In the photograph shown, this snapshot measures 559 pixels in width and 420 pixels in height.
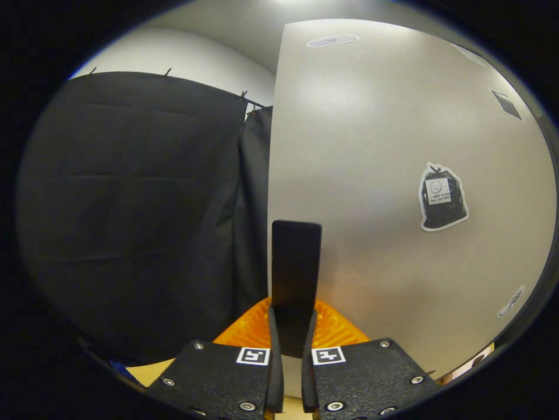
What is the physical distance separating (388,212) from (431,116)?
0.096m

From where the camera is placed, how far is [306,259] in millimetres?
110

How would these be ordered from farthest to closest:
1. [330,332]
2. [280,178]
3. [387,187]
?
[280,178] → [387,187] → [330,332]

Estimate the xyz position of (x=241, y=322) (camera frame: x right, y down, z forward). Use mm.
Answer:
(-25, 80, 95)

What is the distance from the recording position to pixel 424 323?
3.47 inches

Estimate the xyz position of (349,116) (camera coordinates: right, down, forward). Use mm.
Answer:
(57, -89, 129)

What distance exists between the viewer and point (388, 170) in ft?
0.370

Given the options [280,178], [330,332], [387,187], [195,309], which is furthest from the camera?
[195,309]

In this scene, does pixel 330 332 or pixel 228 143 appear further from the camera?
pixel 228 143

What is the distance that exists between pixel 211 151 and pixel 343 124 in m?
0.928

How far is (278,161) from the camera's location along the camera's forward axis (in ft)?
0.558

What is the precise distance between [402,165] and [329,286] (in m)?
0.119

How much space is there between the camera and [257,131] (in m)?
1.035

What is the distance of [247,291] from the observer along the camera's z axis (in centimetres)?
83.7

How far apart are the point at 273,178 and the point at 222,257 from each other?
2.536ft

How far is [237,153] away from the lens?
1.035 metres

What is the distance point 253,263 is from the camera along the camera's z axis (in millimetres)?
855

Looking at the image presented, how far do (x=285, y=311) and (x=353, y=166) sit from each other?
0.423ft

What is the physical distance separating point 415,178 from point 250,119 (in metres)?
1.242

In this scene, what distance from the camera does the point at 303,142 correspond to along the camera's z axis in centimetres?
15.5

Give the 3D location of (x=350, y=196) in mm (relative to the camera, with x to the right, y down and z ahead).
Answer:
(52, -12, 130)

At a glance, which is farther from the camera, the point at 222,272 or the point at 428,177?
the point at 222,272
